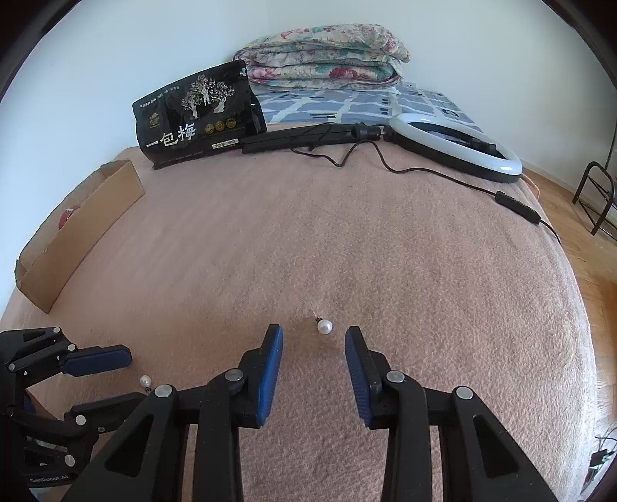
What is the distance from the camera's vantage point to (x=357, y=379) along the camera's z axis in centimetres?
8.7

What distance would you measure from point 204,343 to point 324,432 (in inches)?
3.63

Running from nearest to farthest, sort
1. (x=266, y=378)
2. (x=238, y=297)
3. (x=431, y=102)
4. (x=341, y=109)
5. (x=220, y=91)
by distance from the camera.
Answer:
1. (x=266, y=378)
2. (x=238, y=297)
3. (x=220, y=91)
4. (x=341, y=109)
5. (x=431, y=102)

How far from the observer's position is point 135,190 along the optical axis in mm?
278

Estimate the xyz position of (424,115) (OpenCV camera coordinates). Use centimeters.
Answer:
(23.6, -31.7, 37.7)

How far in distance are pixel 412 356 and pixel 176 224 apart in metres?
0.248

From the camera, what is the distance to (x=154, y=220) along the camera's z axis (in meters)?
0.239

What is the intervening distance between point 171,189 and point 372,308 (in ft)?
1.009

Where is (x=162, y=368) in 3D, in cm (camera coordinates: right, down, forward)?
(-10.0, 6.7, 12.6)

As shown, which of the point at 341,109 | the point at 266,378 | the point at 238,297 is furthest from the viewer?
the point at 341,109

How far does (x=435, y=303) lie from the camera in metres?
0.142

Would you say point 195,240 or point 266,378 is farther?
point 195,240

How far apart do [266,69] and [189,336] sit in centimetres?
108.5

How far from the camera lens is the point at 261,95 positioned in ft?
2.602

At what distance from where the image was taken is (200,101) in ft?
0.921

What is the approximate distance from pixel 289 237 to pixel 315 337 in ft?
0.296

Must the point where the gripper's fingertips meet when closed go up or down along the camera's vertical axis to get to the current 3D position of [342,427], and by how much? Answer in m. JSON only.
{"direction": "down", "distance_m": 0.046}

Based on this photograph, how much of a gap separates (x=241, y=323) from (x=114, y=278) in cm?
16.5

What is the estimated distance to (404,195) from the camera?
0.734 feet

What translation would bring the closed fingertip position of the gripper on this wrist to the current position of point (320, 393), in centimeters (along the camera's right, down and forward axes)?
(0.4, 3.1, -1.4)

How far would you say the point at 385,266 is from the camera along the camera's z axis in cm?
16.7

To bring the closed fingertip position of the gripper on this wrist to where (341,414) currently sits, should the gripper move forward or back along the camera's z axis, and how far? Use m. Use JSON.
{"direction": "back", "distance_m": 0.022}

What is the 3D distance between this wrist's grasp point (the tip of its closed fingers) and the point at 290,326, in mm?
20

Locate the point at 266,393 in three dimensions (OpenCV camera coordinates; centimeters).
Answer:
(-1.6, 4.4, 7.5)

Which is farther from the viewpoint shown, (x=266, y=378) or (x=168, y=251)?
(x=168, y=251)

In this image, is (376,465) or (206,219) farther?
(206,219)

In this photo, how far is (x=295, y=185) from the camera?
0.815ft
